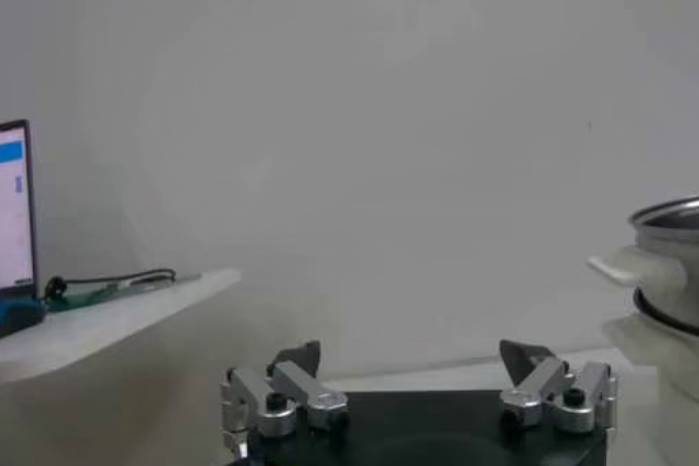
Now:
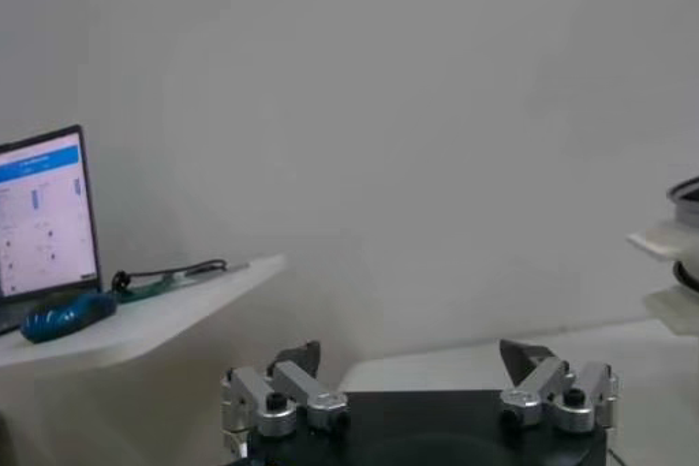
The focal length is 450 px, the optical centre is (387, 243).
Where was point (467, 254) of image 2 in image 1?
[431, 274]
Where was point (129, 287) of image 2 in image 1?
[64, 295]
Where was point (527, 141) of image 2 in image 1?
[494, 161]
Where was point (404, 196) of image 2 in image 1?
[369, 211]
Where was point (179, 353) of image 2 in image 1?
[124, 367]
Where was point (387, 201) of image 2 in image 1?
[351, 216]
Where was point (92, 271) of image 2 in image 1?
[28, 276]
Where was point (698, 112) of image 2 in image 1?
[661, 142]
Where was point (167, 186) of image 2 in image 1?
[121, 190]
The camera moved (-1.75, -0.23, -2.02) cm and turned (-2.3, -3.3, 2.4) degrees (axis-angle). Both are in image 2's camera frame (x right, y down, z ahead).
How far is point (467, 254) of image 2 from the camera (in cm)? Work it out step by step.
In image 1: (431, 274)
Lens distortion: small
With the camera's turn undone = (431, 274) rotated by (2.3, 3.3, -2.4) degrees = (458, 254)
Shift in x = 458 - 467 = -9 px, too small to triangulate
Depth by eye ≈ 71.3 cm
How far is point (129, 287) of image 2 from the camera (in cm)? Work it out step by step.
In image 1: (64, 295)
Lens distortion: small
With the camera's turn undone = (64, 295) rotated by (2.3, 3.3, -2.4) degrees = (105, 288)
Shift in x = 105 - 129 = -24 px
Pixels from centre = 105 - 387 = -282 px
Depth = (focal length · move right - pixels from centre · move ahead) / shift = (450 · (-1.75) - (-282) · (-2.02)) / (-24) = (-787.5 - 569.64) / (-24) = -1357.14 / (-24) = 56.5 cm
